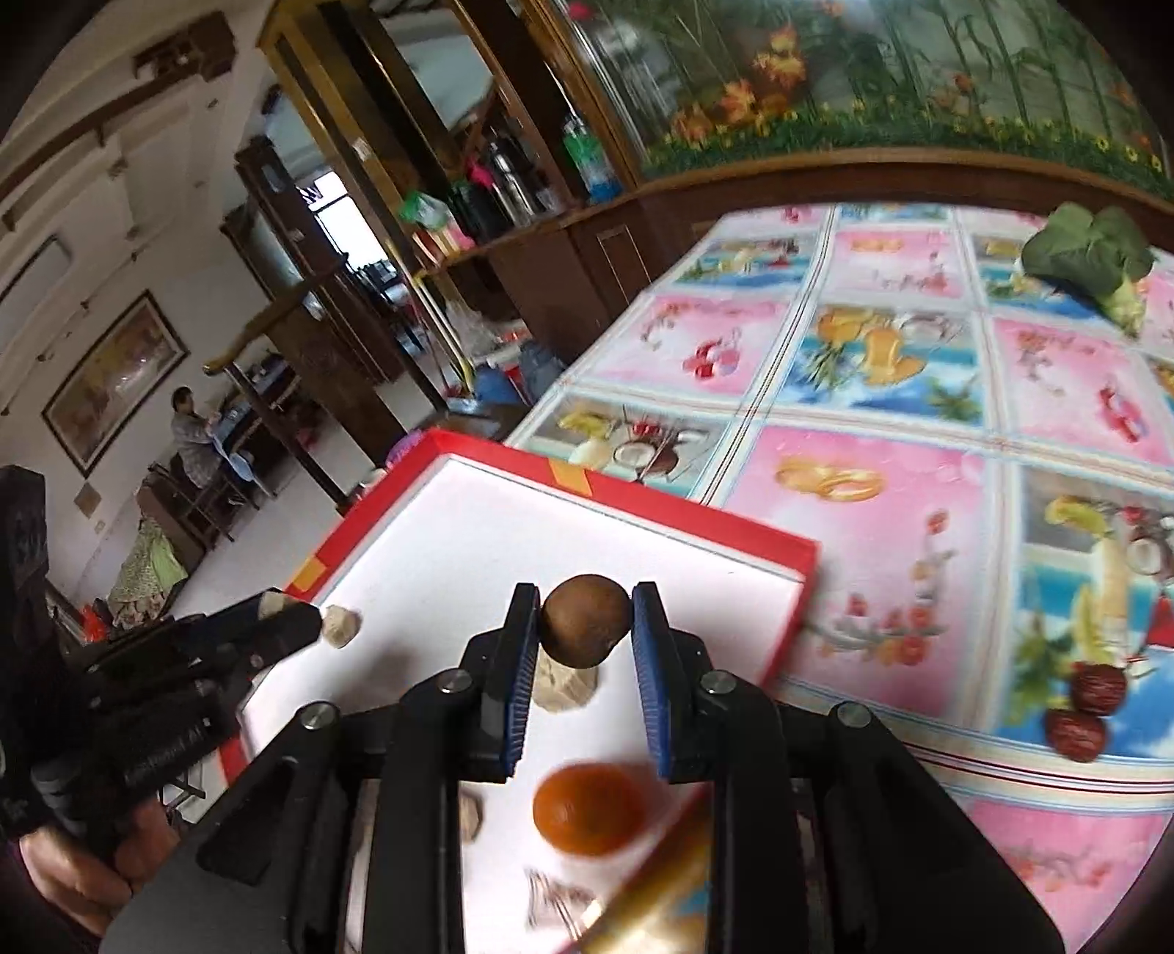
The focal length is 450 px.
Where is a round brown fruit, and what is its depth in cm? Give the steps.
Pixel: (588, 610)
Edge pixels: (551, 656), (615, 583)
Size in pixels = sqrt((615 - 551)**2 + (656 - 583)**2) = 97 px
True size ~ 2.6 cm
Depth = focal length * true size / size in pixels = 450 * 2.6 / 97 = 12.1 cm
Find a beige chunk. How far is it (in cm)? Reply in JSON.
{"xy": [560, 687], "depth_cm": 15.2}
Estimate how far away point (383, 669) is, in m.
0.206
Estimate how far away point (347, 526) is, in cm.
27.4
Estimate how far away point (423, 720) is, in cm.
6.7
